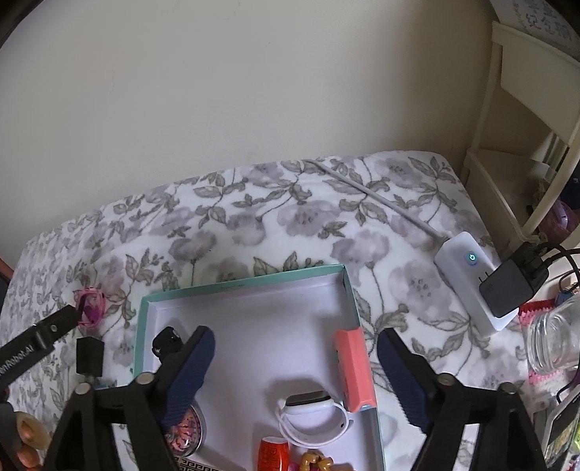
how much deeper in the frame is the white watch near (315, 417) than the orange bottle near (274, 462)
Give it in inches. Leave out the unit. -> 1.5
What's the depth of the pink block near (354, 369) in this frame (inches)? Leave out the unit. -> 6.2
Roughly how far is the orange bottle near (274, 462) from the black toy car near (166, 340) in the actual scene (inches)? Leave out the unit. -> 6.2
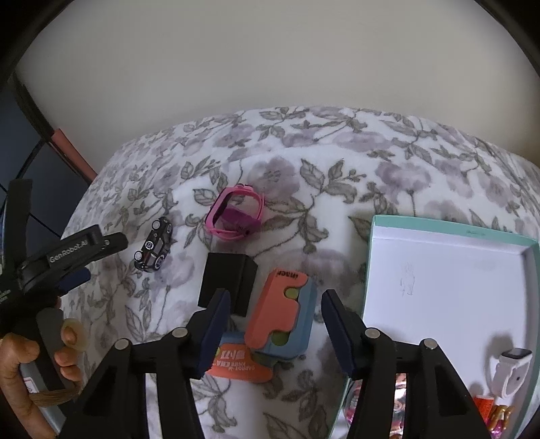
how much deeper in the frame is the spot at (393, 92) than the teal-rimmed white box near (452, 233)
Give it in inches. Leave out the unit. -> 3.8
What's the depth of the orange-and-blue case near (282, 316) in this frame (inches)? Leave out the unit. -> 5.5
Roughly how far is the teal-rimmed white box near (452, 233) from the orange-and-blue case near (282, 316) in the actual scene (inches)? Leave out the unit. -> 6.7
